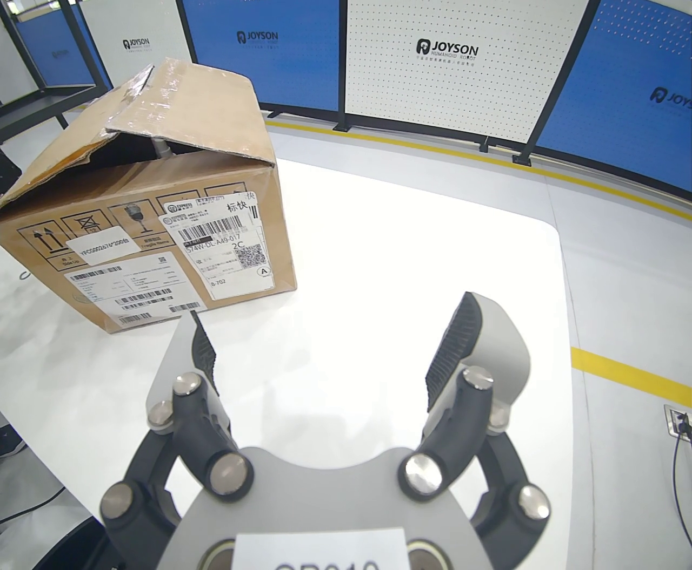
1. Work out how far the box located at (163, 217) is from the camera's viewpoint.
Depth: 0.22 m.
2. Which one is less deep in the scene, point (603, 377) or point (476, 65)?
Looks like point (603, 377).
3. What is the true 3D distance from point (520, 122) to point (359, 366)?
Somewhere around 2.49 m.
